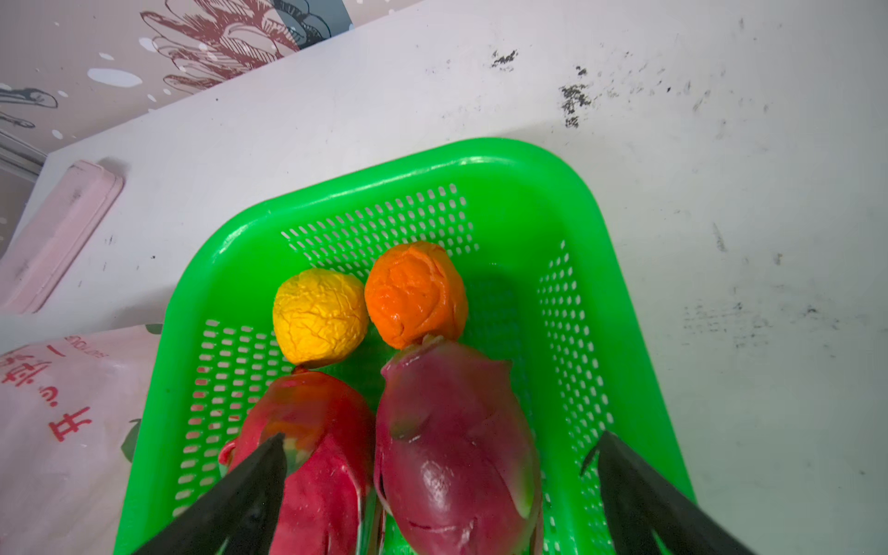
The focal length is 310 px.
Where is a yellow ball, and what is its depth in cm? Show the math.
Position in the image: (319, 315)
Edge pixels: (312, 269), (328, 364)
Span in pixels = √((328 - 312)² + (364 - 269)²) = 96 px
True span ≈ 6.5 cm
Depth = focal length · true span / span in pixels = 310 · 6.5 / 96 = 21.0 cm
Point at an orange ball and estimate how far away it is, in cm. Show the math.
Position in the image: (414, 292)
Edge pixels: (366, 304), (464, 285)
Span in pixels = √((464 - 366)² + (304 - 285)²) = 100 px
True span ≈ 6.4 cm
Depth = focal length · true span / span in pixels = 310 · 6.4 / 100 = 19.8 cm
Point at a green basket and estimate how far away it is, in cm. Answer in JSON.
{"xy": [488, 197], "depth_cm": 19.7}
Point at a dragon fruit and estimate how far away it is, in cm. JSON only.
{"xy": [458, 461], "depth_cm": 12.7}
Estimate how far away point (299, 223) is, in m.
0.21
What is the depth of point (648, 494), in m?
0.07
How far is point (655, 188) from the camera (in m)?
0.24
